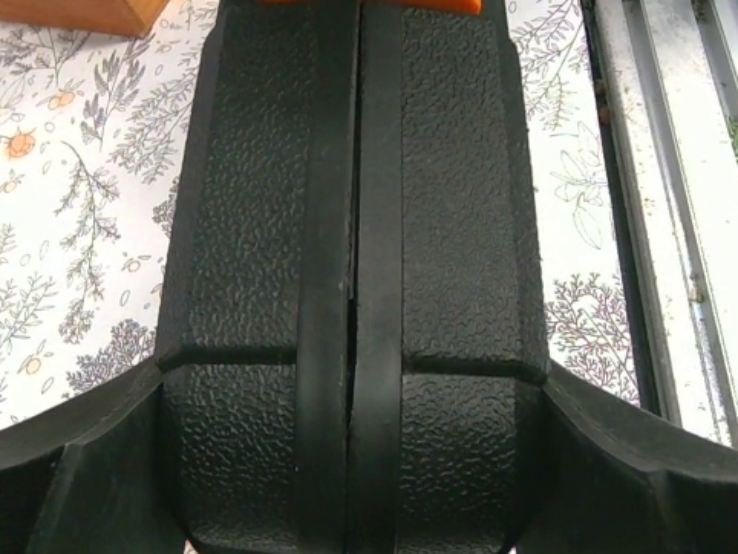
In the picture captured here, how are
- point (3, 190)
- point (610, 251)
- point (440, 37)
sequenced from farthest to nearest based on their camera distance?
point (3, 190) > point (610, 251) > point (440, 37)

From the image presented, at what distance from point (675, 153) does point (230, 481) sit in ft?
0.76

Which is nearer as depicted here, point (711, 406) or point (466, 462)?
point (466, 462)

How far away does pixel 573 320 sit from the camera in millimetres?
228

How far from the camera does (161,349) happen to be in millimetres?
97

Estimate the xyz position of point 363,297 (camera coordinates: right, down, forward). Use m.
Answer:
(-0.001, 0.003, 0.094)

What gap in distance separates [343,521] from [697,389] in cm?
16.7

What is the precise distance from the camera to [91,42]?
37.1 centimetres

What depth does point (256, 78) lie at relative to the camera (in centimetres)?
11.1

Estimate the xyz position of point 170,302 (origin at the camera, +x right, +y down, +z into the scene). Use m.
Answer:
(-0.033, 0.004, 0.099)

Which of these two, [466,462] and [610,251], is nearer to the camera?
[466,462]

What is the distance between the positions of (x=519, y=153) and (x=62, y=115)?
32.5cm

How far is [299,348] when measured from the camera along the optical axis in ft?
0.30

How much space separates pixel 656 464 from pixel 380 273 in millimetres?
47

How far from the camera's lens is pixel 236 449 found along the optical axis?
92 millimetres

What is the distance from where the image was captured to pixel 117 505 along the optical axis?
84 mm

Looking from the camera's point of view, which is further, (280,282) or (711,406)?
(711,406)

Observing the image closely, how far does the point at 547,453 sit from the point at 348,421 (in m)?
0.03

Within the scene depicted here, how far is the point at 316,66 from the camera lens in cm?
11.0

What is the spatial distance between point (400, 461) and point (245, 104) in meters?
0.07

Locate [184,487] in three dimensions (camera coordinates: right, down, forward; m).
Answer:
(-0.029, 0.033, 0.094)

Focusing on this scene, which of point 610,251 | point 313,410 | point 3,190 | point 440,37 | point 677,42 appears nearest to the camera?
point 313,410

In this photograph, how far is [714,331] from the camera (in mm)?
215
